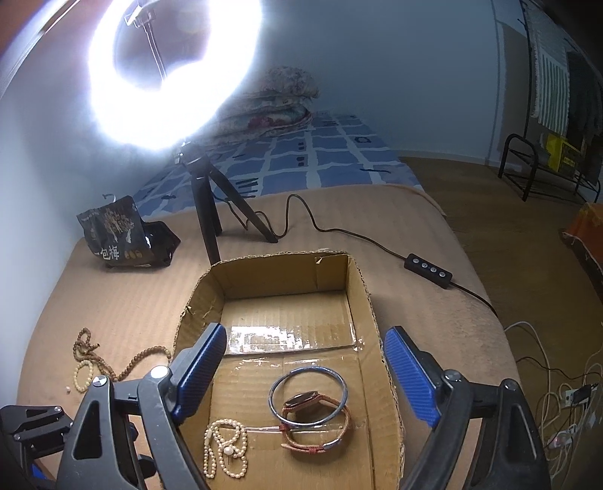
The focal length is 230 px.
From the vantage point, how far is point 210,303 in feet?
0.82

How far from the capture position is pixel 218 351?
0.325 feet

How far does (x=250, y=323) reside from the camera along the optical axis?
258 millimetres

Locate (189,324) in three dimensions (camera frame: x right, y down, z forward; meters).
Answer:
(-0.116, 0.063, 0.208)

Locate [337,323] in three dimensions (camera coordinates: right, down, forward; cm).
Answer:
(3.7, 6.7, 24.7)

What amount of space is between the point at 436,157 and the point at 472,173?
0.30 metres

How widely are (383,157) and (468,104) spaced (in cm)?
130.1

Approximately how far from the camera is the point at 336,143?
2.499 feet

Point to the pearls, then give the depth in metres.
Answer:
[225, 449], 0.151 metres

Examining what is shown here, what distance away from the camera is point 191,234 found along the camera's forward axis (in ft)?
1.38

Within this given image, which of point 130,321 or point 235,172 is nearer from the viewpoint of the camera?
point 130,321

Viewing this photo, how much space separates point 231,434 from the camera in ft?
0.55

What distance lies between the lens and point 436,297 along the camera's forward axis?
0.838 feet

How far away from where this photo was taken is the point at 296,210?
0.43m

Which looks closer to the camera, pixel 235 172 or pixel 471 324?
pixel 471 324

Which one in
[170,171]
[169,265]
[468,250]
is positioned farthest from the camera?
[170,171]

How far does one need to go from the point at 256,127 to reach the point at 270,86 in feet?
0.68

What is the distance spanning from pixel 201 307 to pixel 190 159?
0.602ft
